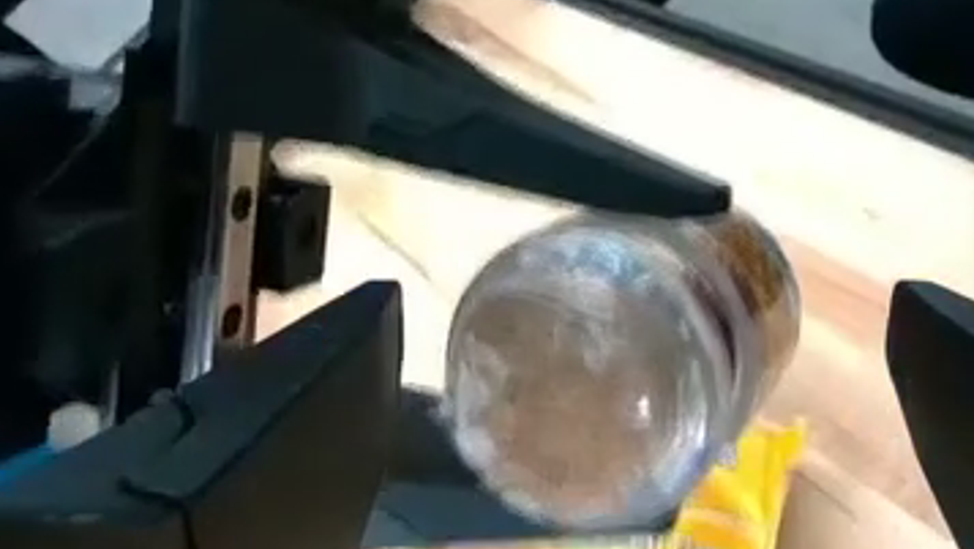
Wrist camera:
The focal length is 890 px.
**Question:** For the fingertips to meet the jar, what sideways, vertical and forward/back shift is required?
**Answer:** Roughly 0.6 centimetres left, 0.1 centimetres down and 0.7 centimetres back.

